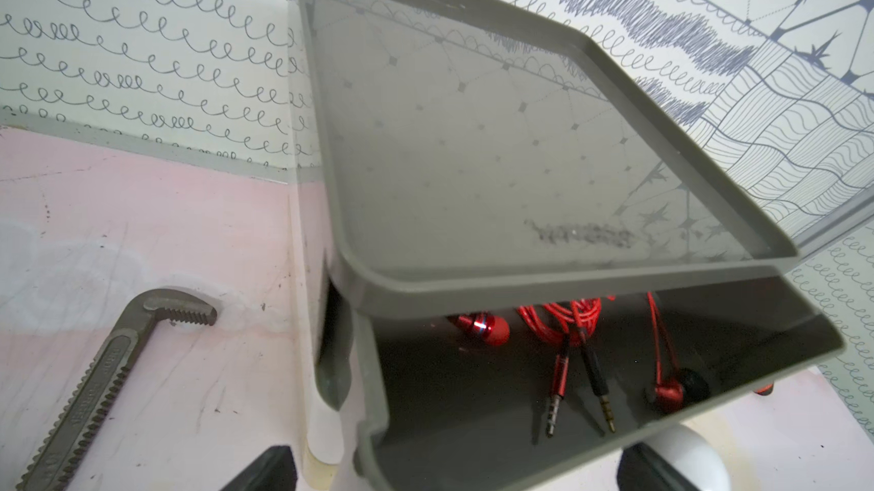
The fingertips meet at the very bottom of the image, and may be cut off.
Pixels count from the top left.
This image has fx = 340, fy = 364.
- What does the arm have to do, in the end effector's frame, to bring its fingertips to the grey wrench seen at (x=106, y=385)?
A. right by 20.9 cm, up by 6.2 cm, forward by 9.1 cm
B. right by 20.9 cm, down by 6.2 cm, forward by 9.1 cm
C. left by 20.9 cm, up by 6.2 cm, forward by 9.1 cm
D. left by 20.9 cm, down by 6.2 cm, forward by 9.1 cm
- D
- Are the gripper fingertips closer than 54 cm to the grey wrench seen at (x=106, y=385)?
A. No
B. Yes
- B
